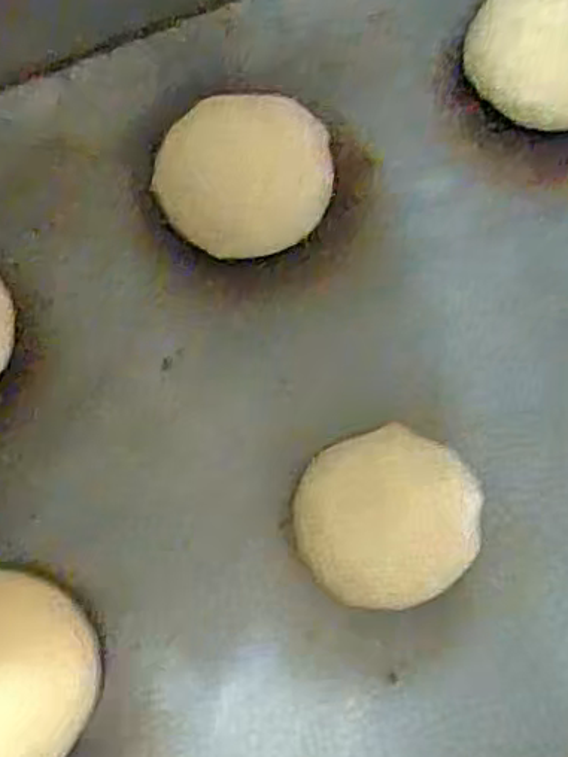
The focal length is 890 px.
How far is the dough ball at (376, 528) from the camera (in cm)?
28.4
